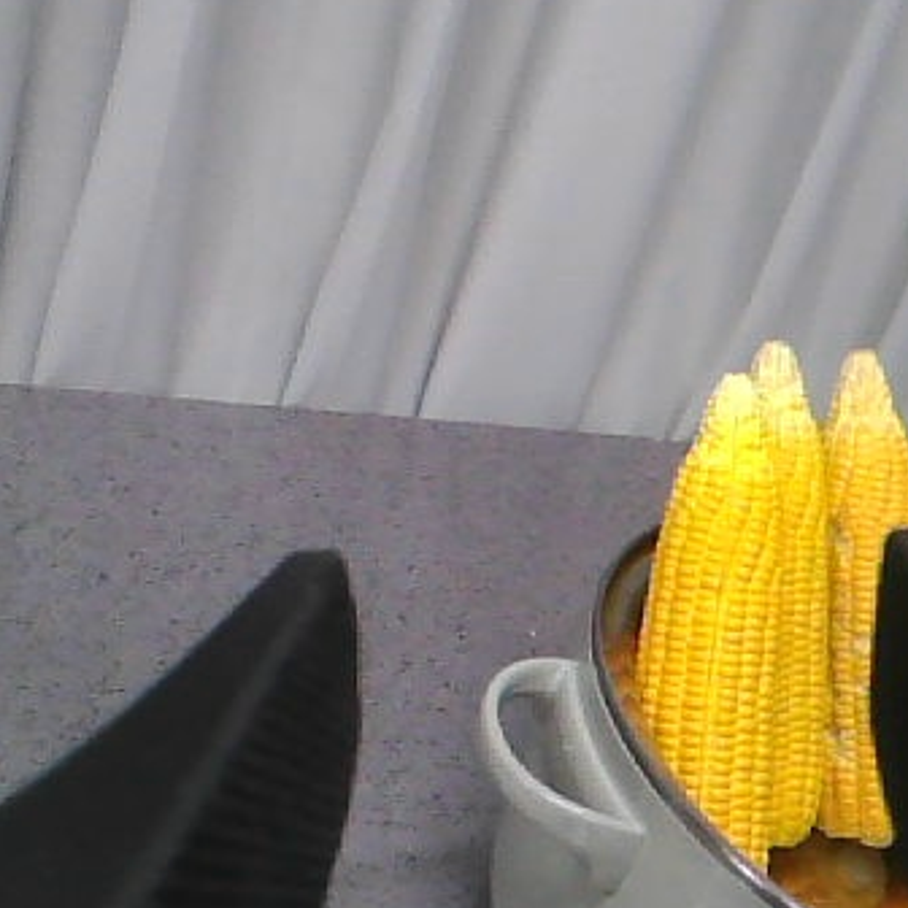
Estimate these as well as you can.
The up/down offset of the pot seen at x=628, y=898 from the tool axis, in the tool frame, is 0.224 metres down.
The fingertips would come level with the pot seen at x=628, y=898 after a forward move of 0.188 metres.
